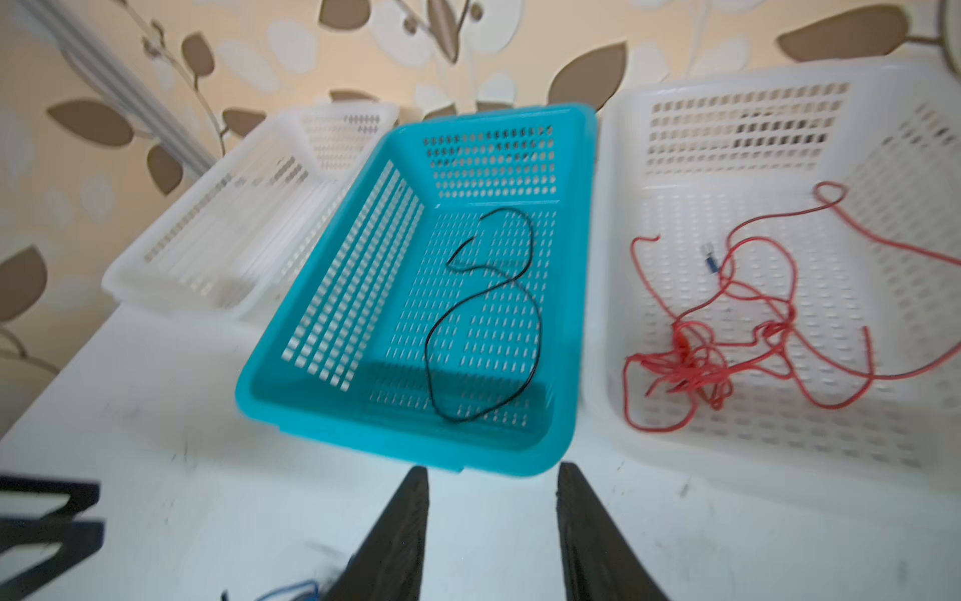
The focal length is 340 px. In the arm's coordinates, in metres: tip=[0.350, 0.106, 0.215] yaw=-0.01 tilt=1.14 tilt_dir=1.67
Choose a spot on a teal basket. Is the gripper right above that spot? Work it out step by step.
Teal basket: pixel (333, 291)
Spot straight below the gripper: (553, 541)
Error right in the picture ≈ -0.193 m
Error up in the picture ≈ 0.193 m
Picture right, in the arm's axes = (cos(yaw), sin(yaw)) = (cos(-0.01), sin(-0.01)) = (1.000, -0.010)
Picture up, in the arm's axes = (-sin(yaw), cos(yaw)) = (0.010, 1.000)
Move = error right × picture right + error up × picture up = -0.193 × (1.000, -0.010) + 0.193 × (0.010, 1.000) = (-0.191, 0.195) m
Goal = tip + move = (0.350, 0.106) + (-0.191, 0.195) = (0.159, 0.301) m
Length of the move = √((-0.191)² + 0.195²) = 0.273 m
Lined up (within 0.02 m)? 0.273 ≥ 0.02, so no
